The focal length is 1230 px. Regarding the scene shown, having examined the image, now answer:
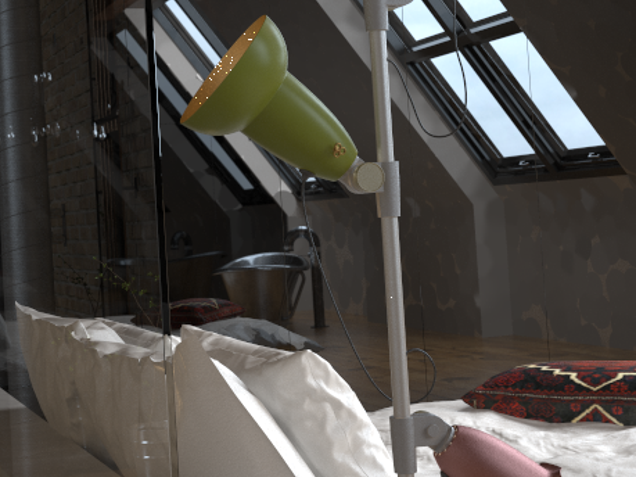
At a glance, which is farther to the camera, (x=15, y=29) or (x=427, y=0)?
(x=427, y=0)

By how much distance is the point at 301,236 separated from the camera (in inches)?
217

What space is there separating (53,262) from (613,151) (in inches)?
180

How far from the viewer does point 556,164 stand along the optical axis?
603 cm

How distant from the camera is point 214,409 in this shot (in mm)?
2031

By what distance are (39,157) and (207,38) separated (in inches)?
132

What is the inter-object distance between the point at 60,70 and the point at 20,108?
0.38 metres

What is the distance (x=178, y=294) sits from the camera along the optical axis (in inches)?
208

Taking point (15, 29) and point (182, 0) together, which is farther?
point (182, 0)

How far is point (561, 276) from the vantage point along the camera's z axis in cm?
603

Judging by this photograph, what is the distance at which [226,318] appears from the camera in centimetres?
536

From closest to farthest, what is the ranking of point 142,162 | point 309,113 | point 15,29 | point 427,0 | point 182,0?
point 142,162
point 309,113
point 15,29
point 182,0
point 427,0

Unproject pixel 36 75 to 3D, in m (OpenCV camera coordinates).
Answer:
(-0.48, -0.28, 2.06)

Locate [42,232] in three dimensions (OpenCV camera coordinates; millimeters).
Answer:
(-473, -10, 2084)

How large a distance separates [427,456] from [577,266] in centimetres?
310

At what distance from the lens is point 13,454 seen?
251 cm

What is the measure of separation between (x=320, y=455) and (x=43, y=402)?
0.50m

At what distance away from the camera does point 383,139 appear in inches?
65.6

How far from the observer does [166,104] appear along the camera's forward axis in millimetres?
5256

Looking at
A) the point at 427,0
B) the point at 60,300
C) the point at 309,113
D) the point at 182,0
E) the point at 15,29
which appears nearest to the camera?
the point at 309,113

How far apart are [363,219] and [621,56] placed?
5.36 feet

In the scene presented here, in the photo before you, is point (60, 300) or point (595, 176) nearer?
point (60, 300)

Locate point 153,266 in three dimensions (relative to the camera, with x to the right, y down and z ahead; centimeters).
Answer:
(-19, 3, 144)
